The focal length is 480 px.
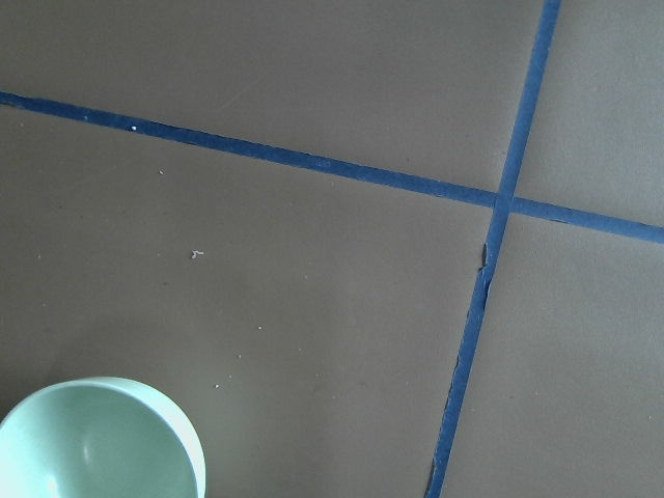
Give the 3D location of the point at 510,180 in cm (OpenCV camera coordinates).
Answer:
(11.5, -4.4, 31.1)

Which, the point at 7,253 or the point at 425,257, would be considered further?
the point at 7,253

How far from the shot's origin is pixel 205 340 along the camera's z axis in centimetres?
33.3

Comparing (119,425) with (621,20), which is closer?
(621,20)

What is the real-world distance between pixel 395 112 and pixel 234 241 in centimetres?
13.7

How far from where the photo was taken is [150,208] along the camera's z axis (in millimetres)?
330

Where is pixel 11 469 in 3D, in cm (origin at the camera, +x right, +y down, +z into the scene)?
(-19.7, 13.6, 29.2)

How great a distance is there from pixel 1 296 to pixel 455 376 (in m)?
0.324

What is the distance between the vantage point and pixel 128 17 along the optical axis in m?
0.323

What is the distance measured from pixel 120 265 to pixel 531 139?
0.288m

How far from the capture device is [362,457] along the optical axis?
1.079ft

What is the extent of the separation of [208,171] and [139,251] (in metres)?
0.074

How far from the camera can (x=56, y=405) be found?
30.2 centimetres

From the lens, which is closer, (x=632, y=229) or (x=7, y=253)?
(x=632, y=229)

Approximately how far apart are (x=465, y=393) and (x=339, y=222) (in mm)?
142

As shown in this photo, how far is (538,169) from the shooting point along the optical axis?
0.309 meters

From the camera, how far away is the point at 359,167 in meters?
0.317

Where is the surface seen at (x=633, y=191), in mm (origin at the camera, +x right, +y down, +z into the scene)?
(192, -36, 306)

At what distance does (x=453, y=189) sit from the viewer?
0.314 meters

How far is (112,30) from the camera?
324mm

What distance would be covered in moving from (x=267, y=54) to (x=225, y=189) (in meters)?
0.093
